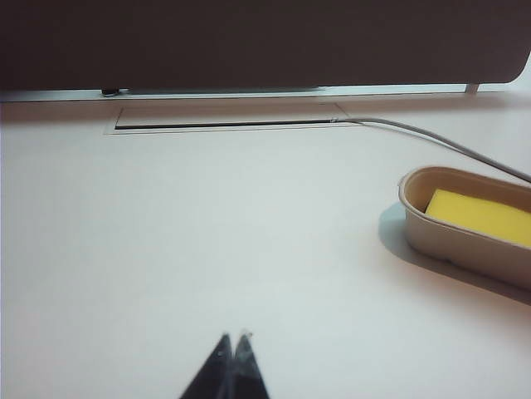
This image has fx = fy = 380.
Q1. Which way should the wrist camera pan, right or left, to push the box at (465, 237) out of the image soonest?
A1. Left.

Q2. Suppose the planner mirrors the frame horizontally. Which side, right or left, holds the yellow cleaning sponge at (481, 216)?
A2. Left.

